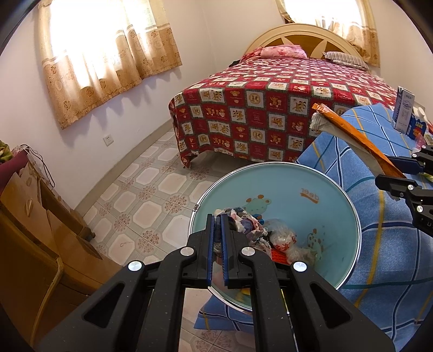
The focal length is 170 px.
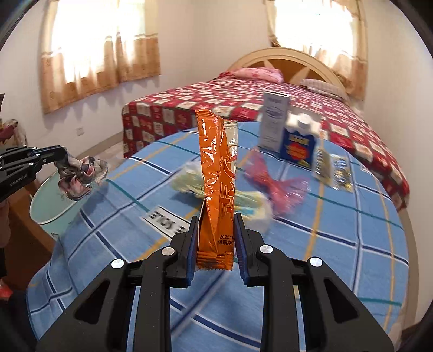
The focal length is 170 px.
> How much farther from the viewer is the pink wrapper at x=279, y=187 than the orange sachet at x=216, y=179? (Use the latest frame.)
Measured from the camera, the pink wrapper at x=279, y=187 sits behind the orange sachet at x=216, y=179 by 4.4 inches.
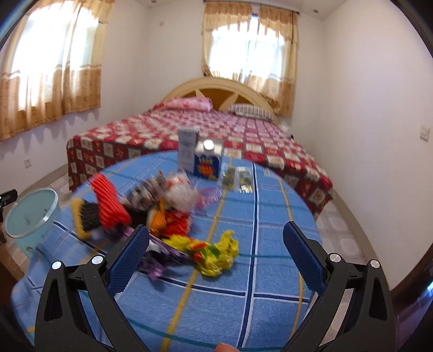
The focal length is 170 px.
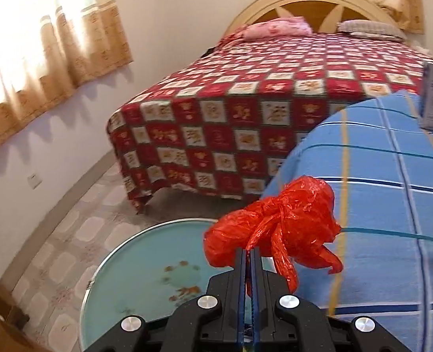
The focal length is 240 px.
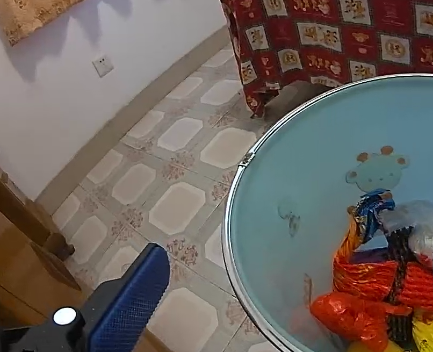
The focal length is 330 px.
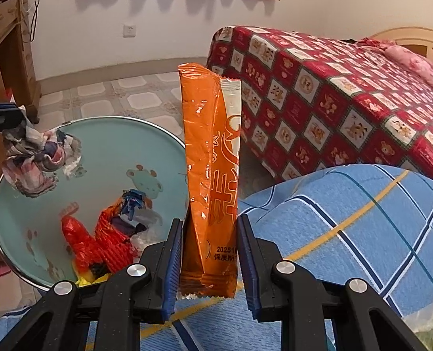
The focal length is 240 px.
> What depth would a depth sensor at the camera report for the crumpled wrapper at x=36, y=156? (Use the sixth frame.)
Looking through the camera, the crumpled wrapper at x=36, y=156 is about 7.0 inches away.
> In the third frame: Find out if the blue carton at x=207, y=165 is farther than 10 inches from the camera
yes
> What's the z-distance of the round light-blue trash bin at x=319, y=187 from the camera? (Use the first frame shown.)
The camera is separated from the round light-blue trash bin at x=319, y=187 by 8.9 inches.
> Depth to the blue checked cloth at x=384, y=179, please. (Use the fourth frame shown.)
The depth of the blue checked cloth at x=384, y=179 is 9.4 inches.
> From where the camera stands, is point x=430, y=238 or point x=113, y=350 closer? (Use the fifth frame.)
Out of point x=430, y=238 and point x=113, y=350, closest to the camera is point x=113, y=350.
